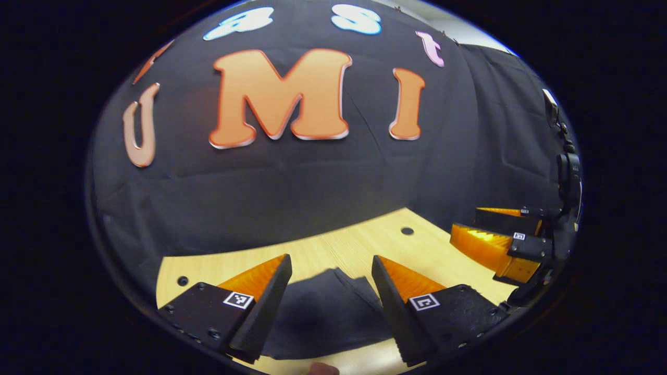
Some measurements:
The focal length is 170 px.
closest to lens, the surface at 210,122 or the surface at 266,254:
the surface at 210,122
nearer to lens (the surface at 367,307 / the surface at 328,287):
the surface at 367,307
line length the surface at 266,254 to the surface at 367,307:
38 centimetres
